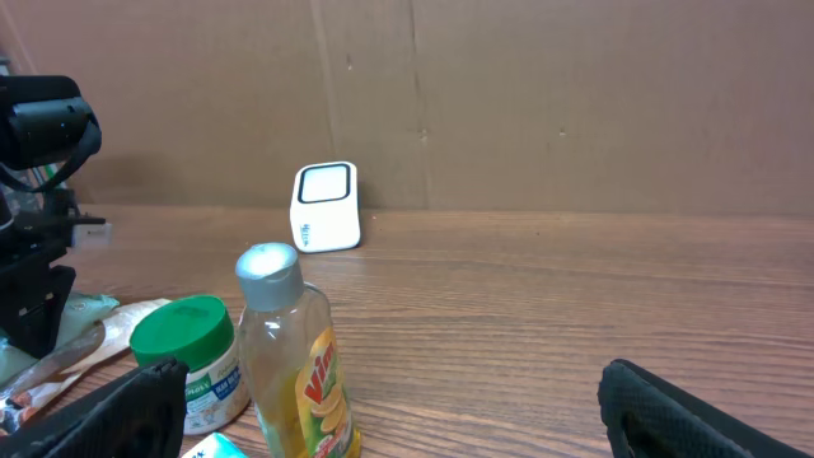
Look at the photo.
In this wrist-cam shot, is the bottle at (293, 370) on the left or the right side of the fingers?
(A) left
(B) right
A
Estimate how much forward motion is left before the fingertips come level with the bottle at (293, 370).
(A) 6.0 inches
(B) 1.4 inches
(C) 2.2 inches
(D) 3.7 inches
D
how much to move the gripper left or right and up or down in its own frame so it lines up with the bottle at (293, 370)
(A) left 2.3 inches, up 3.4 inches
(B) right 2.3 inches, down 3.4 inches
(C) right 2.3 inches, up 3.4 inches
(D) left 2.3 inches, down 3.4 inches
D
